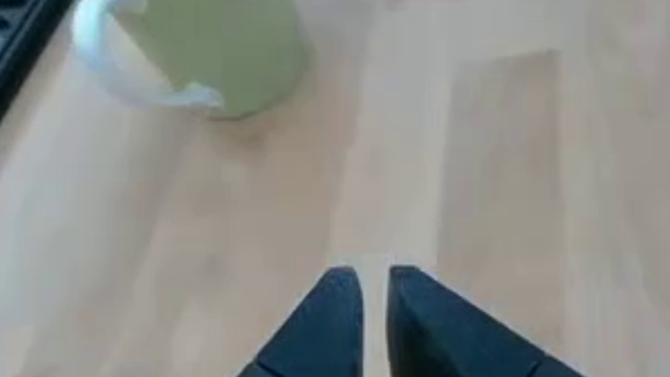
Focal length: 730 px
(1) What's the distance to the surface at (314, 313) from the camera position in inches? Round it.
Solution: Around 3 in.
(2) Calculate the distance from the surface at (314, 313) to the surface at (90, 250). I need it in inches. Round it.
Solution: Around 12 in.
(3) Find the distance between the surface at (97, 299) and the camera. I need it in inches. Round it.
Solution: Around 13 in.
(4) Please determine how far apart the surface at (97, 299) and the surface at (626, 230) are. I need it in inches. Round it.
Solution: Around 9 in.
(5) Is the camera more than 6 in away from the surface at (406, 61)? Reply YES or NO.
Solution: YES.
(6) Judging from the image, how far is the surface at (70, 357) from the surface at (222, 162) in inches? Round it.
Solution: Around 5 in.
